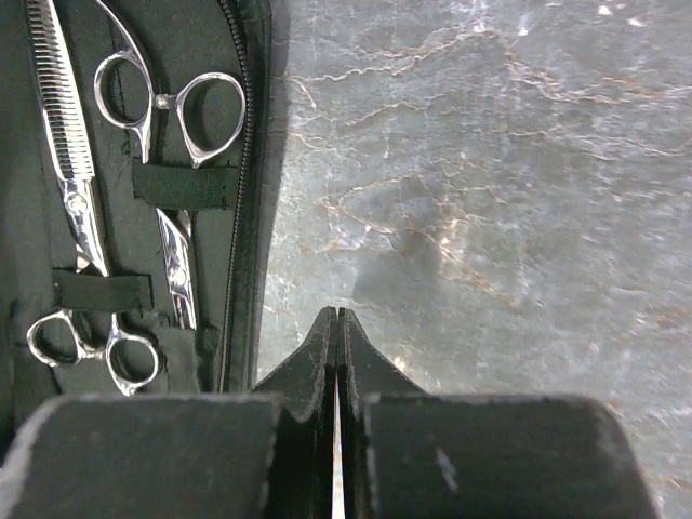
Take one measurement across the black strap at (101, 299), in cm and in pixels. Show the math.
True size ≈ 1.6 cm
Endpoints: (100, 312), (103, 277)
Size in the image = sqrt((103 - 100)^2 + (312 - 277)^2) = 35 px
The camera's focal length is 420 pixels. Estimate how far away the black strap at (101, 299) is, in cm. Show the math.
Distance = focal length * true size / size in the image = 420 * 1.6 / 35 = 19.2 cm
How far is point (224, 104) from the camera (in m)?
0.157
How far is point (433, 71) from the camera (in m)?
0.146
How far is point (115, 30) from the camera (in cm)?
15.5
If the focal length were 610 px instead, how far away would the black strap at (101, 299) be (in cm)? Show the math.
Distance = focal length * true size / size in the image = 610 * 1.6 / 35 = 27.9 cm
